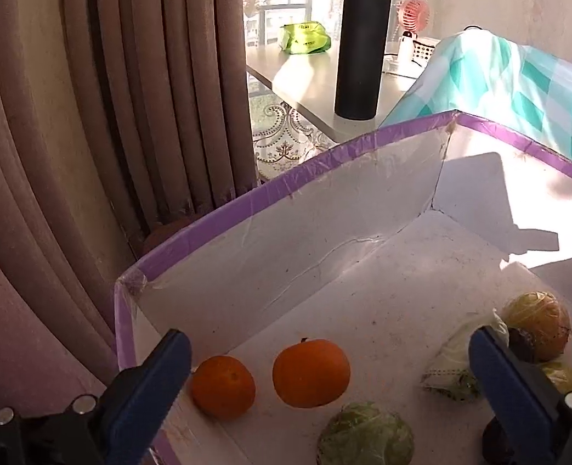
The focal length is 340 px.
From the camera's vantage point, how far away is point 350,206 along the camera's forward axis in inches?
10.06

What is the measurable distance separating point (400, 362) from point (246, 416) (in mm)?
117

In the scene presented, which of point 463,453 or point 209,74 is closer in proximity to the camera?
point 463,453

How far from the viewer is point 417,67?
715 millimetres

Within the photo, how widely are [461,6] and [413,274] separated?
1.04 metres

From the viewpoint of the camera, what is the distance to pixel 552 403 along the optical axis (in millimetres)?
57

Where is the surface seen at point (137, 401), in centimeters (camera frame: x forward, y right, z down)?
(7.1, -3.8, 4.1)

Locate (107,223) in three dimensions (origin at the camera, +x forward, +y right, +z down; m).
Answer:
(0.651, -0.383, -0.019)

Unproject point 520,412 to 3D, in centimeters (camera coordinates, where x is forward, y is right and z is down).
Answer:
(6.5, 6.1, 4.9)

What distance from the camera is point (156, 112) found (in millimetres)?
628

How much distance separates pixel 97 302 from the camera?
42.7 cm

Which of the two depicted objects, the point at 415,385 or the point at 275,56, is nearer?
the point at 415,385

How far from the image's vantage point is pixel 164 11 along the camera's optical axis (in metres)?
0.51

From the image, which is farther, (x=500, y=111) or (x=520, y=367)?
(x=500, y=111)

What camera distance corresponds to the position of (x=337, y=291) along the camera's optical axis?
276mm

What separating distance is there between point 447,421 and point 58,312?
334 millimetres

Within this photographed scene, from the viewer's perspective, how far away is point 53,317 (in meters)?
0.25

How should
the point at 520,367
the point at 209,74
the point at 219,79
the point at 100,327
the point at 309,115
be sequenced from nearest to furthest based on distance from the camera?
the point at 520,367, the point at 100,327, the point at 309,115, the point at 209,74, the point at 219,79

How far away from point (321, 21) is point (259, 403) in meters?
1.21

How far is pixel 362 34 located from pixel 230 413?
1.486ft

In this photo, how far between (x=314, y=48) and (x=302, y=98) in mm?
391

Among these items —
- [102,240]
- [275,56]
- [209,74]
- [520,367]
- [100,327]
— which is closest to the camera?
[520,367]

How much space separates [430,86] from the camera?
28.0 centimetres
